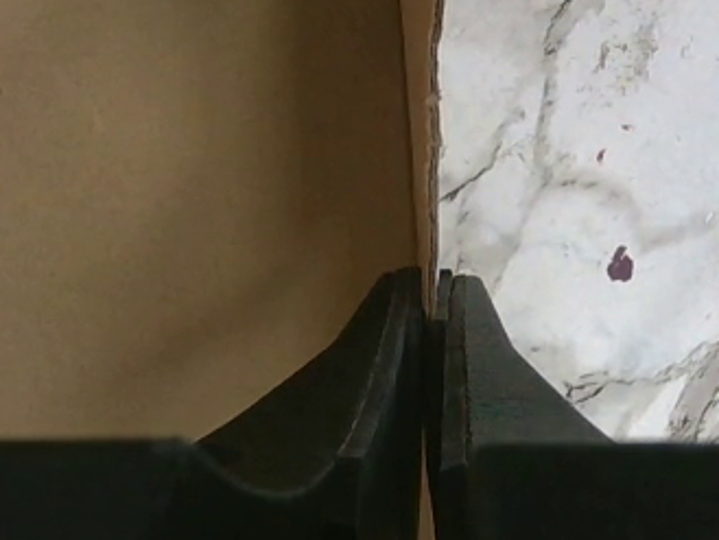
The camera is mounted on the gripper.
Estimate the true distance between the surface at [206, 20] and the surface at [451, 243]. 7.0 cm
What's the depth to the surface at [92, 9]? 14.3 cm
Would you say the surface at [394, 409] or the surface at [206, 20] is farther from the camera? the surface at [206, 20]
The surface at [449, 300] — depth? 12.7 cm
